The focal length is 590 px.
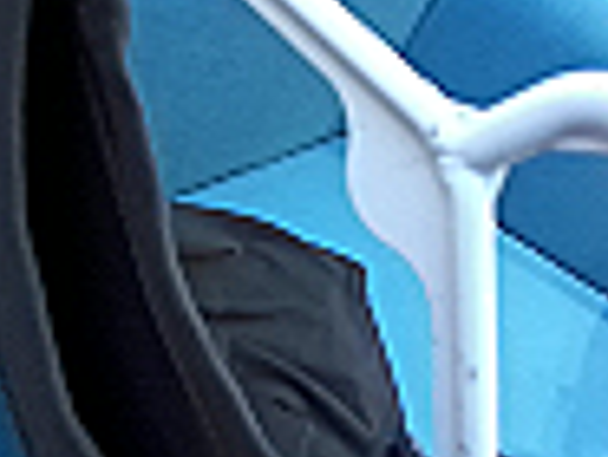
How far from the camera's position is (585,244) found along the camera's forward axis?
89.4 cm

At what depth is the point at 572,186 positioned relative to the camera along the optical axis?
84.0 cm

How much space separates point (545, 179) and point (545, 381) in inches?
11.29

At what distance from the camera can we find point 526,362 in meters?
0.755

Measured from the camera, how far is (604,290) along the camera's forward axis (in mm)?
934

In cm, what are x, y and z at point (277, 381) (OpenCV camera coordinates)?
(-2.5, 15.0, 57.8)

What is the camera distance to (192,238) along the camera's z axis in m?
0.628

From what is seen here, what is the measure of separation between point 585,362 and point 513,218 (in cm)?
22.9

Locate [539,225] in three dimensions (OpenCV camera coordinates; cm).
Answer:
(36.1, -0.5, 89.2)

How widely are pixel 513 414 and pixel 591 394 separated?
16.3 centimetres

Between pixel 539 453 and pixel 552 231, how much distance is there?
13.88 inches

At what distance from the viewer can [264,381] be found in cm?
57.4

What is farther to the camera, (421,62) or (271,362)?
(421,62)

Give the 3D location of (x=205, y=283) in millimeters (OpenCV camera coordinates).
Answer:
(-101, 57, 607)

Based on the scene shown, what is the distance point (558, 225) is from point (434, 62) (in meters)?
0.322

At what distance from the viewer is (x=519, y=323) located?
0.794m

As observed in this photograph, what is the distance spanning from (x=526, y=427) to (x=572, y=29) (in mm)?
491

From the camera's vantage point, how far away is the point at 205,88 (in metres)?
0.543

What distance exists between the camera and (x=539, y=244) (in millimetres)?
913
